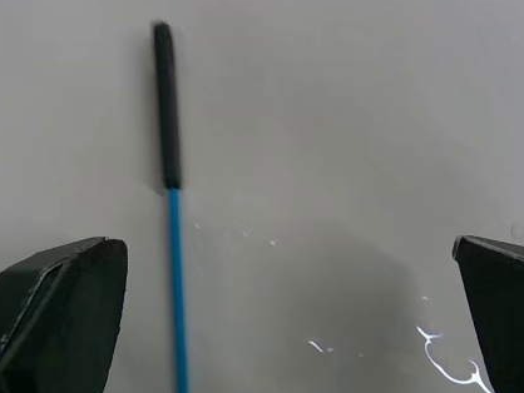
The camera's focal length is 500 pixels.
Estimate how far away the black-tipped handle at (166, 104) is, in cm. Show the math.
Real span: about 3.9 cm
Opposite edges: (162, 22), (172, 188)
Span in pixels = sqrt((172 - 162)^2 + (188 - 22)^2) = 166 px
Depth = focal length * real span / span in pixels = 500 * 3.9 / 166 = 11.7 cm
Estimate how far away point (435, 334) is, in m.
0.106
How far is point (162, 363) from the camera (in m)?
0.104
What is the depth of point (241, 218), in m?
0.109
